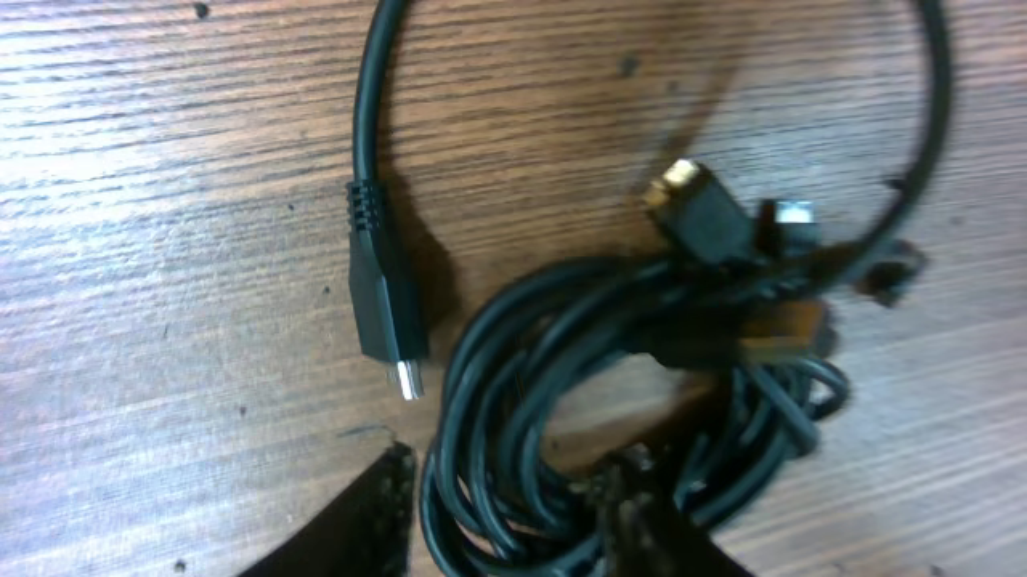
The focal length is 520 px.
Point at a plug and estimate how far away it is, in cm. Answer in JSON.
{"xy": [382, 286], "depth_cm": 12.1}
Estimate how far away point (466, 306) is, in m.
0.141
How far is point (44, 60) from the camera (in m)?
0.106
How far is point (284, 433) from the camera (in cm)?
14.0
